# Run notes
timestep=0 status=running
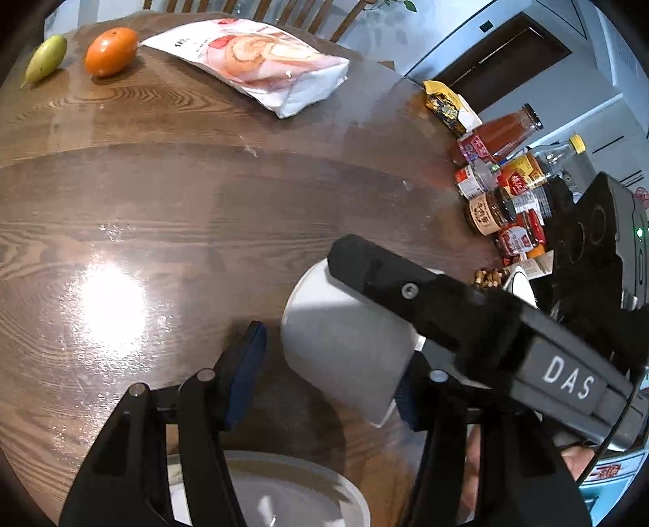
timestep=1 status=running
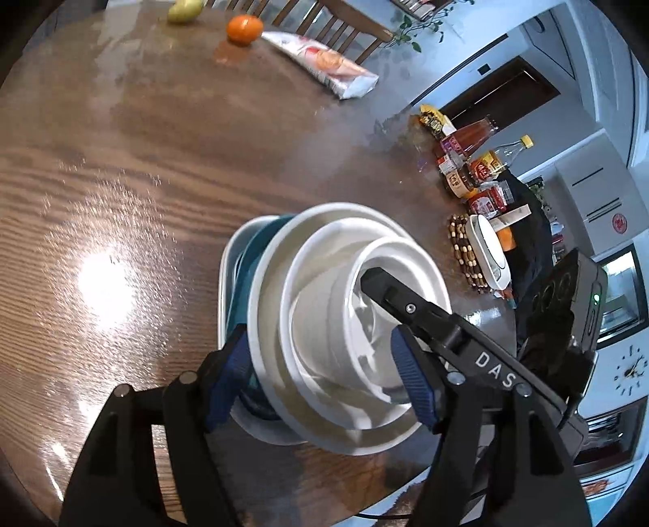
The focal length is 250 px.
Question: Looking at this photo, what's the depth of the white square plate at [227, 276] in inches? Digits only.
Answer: 5.4

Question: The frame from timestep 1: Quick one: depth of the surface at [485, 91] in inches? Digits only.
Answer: 89.9

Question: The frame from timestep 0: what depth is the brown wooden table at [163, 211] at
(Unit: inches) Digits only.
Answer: 5.3

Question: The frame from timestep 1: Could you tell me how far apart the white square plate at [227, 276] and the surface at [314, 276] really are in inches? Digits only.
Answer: 2.1

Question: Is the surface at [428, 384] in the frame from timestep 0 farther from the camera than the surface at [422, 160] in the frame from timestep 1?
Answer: Nope

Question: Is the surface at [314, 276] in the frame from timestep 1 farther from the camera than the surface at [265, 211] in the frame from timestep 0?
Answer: Nope

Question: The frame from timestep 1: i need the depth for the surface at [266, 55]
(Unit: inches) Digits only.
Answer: 11.5

